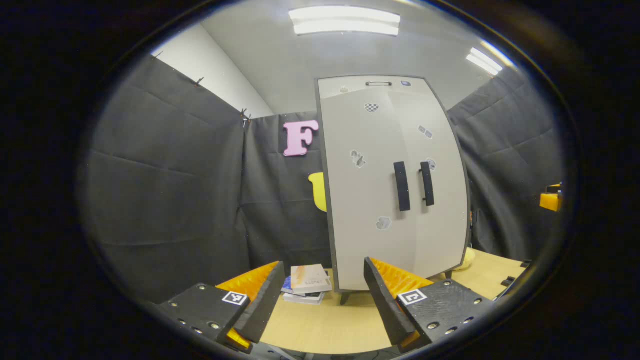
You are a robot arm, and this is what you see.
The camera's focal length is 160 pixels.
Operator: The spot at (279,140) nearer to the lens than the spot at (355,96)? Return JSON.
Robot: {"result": false}
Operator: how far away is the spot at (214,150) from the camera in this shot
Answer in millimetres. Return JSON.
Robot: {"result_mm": 879}
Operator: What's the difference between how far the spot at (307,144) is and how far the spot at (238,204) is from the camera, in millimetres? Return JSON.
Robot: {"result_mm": 207}
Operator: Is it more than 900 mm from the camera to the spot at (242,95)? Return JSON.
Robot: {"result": true}
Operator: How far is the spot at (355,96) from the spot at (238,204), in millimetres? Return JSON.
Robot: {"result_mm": 1058}
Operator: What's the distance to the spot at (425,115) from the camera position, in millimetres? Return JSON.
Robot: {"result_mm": 472}
